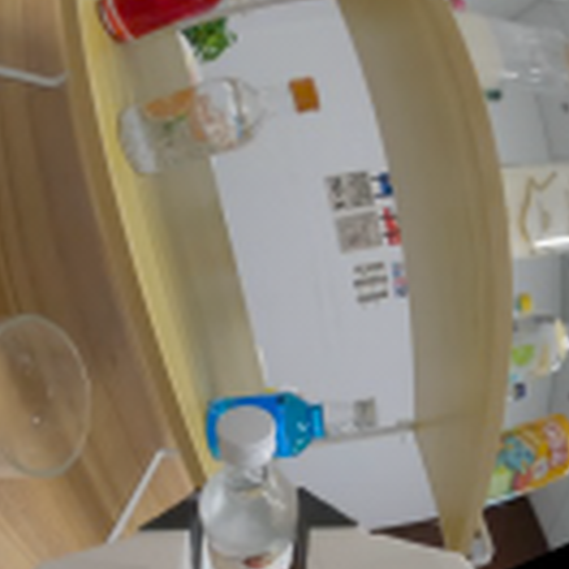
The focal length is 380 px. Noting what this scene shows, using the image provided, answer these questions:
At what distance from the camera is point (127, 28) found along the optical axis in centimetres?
16.0

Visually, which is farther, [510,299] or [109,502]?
[109,502]

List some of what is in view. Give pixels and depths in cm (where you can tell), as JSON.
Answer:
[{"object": "orange label", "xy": [196, 118], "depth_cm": 15.9}, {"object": "wooden shelf", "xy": [403, 153], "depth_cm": 25.6}, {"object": "blue-capped bottle", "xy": [278, 420]}, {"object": "small clear bottle", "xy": [247, 515]}]

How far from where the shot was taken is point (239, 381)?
29.5 cm

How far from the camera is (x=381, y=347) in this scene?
212.2 centimetres

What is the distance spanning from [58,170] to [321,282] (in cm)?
177.0

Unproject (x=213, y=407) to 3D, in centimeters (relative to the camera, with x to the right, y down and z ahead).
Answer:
(-4.1, 7.3, 21.3)

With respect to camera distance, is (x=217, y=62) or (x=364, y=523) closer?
(x=217, y=62)

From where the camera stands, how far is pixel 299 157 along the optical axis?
1.879 meters

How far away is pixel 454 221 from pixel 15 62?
411 millimetres

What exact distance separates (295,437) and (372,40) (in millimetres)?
275

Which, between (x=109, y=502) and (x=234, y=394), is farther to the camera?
(x=109, y=502)

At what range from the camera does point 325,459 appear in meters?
2.362

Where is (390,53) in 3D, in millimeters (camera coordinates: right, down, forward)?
(74, -152, 206)

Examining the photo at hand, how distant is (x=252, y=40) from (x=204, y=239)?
1942 mm

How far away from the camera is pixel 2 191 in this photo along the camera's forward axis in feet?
0.803

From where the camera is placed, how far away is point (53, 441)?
12.4 cm

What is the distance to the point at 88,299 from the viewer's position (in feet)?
1.159
